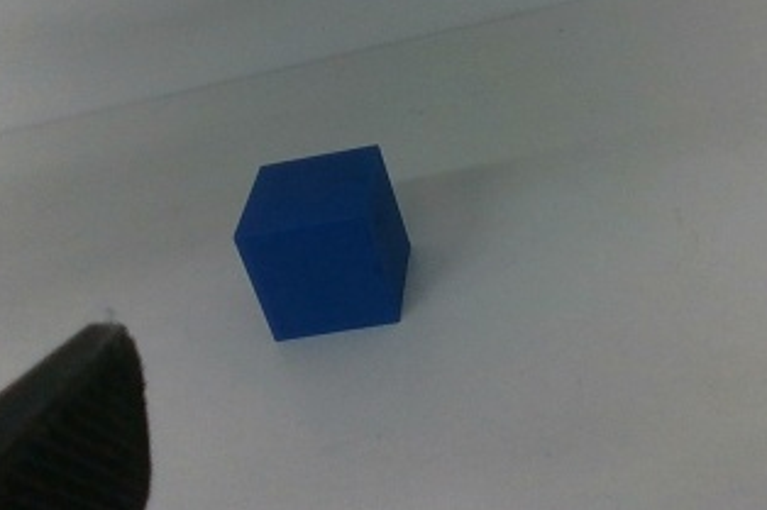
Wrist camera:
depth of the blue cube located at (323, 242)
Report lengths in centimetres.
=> Around 39.9 cm
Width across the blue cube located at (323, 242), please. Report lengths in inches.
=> Around 2.5 in
